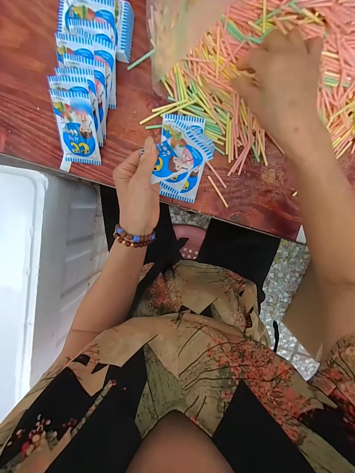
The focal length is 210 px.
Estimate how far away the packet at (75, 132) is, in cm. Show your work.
Opposite edges: (69, 92), (82, 163)
Actual span ≈ 11.9 cm
Apparent span = √((82 - 69)² + (163 - 92)²) = 72 px
Distance from the camera = focal length · actual span / apparent span = 210 · 11.9 / 72 = 34.7 cm
